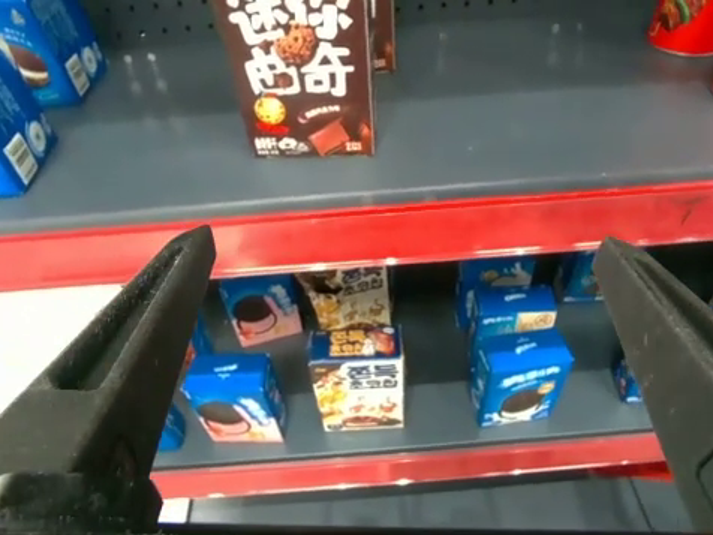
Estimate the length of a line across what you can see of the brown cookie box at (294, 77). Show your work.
True size ≈ 8.9 cm
Edge pixels: (235, 79), (371, 75)
Apparent size = √((371 - 235)² + (79 - 75)²) = 136 px
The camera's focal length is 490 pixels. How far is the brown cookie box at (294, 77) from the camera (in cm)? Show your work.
Distance from the camera = focal length · true size / apparent size = 490 · 8.9 / 136 = 32.1 cm
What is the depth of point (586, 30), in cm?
49.6
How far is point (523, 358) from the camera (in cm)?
57.8
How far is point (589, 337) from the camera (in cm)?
73.8
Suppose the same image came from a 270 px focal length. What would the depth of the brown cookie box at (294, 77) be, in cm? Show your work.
Distance from the camera = focal length · true size / apparent size = 270 · 8.9 / 136 = 17.7 cm
